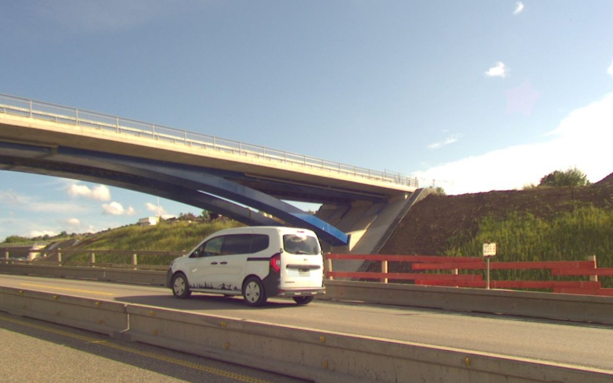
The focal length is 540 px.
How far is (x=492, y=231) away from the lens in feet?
152

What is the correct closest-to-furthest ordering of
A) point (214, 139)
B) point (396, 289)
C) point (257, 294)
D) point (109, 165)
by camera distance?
point (257, 294) < point (396, 289) < point (109, 165) < point (214, 139)

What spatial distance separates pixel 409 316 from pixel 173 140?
1109 inches

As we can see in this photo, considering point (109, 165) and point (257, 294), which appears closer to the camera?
point (257, 294)

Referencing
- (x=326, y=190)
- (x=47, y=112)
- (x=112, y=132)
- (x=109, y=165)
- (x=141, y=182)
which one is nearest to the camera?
(x=47, y=112)

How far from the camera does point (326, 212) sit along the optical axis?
65005 millimetres

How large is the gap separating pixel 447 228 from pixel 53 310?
146ft

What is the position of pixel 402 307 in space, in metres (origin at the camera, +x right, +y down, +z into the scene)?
(2.28, 2.67, 12.53)

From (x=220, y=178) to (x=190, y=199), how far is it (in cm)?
532

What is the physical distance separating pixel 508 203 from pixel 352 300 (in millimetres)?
43619

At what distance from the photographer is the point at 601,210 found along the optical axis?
42783mm

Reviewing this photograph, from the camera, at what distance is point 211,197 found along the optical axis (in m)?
47.1

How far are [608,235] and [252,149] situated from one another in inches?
1073

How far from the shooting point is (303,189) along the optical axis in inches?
1930

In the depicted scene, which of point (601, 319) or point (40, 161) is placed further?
point (40, 161)

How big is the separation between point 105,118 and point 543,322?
92.6 feet

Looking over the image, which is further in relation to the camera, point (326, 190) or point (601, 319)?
point (326, 190)

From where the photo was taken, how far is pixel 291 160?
146 ft

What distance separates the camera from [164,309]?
11153mm

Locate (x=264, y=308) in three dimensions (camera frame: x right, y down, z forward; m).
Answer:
(-0.93, 2.51, 11.70)

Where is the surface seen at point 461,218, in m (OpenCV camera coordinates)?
(14.77, 2.50, 50.70)

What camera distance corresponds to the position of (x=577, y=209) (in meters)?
44.5

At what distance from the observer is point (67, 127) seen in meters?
30.2
